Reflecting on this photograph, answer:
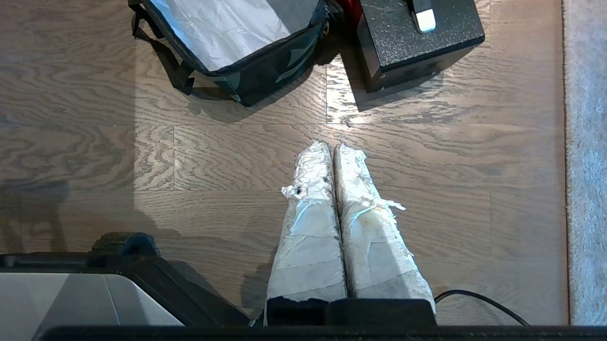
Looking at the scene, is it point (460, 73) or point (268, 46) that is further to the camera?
point (460, 73)

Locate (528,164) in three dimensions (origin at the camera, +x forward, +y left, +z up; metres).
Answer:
(0.590, -0.436, 0.019)

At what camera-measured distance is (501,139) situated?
0.59m

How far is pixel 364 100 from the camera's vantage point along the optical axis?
0.60m

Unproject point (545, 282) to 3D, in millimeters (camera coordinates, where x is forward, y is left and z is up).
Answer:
(600, -476, -212)

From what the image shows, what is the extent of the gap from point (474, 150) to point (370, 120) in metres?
0.21

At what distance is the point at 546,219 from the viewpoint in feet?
1.95

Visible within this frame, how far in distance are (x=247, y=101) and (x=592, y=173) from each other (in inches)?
26.67

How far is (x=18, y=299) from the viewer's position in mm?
363

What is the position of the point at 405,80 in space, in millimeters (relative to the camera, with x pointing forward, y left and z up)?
(573, -191, 175)

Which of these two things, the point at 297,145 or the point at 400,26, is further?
the point at 297,145

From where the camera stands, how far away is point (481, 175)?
0.59 meters

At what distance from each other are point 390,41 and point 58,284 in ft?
1.75

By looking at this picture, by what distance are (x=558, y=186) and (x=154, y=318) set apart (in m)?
0.72

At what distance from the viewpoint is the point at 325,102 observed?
23.64 inches

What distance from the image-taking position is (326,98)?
0.60 meters

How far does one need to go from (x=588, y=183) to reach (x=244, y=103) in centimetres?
68.1

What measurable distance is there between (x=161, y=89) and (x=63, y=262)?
1.173ft

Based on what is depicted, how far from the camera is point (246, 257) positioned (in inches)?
23.84

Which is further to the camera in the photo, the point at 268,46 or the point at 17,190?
the point at 17,190

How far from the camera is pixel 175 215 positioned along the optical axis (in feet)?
2.00
